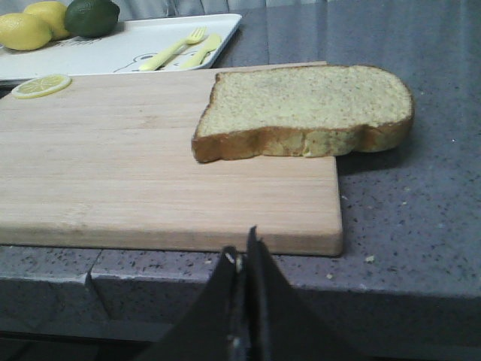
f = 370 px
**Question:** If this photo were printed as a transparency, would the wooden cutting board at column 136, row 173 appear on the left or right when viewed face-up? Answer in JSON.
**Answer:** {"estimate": "left"}

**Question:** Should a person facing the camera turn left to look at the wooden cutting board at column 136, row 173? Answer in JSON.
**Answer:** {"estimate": "no"}

